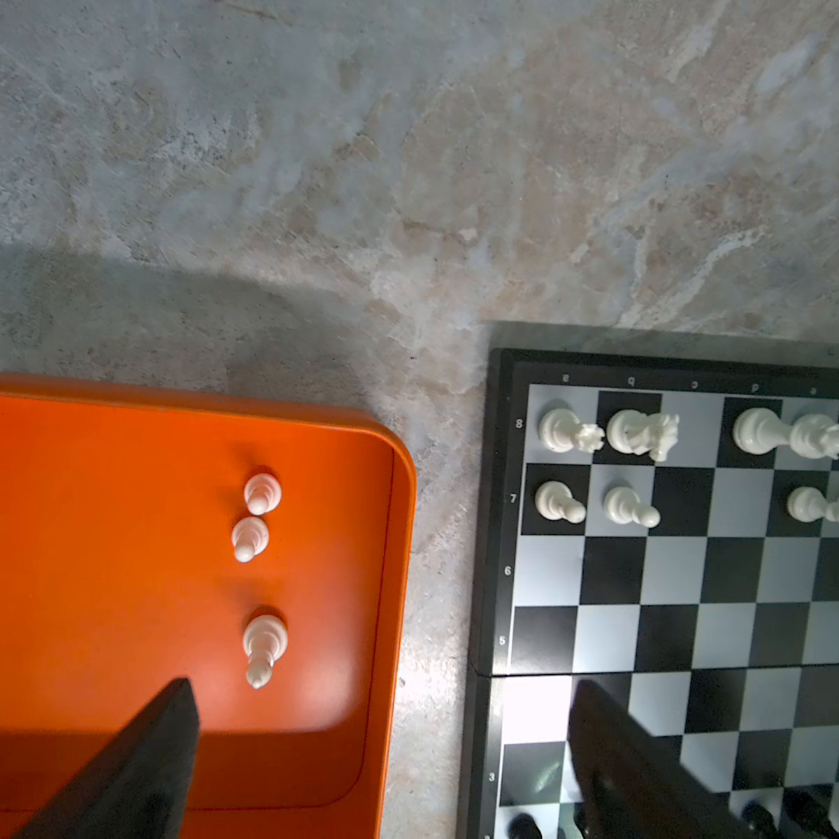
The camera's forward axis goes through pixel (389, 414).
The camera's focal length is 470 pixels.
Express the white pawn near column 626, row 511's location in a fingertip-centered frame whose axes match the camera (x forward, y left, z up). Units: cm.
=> (11.5, -10.9, 1.8)
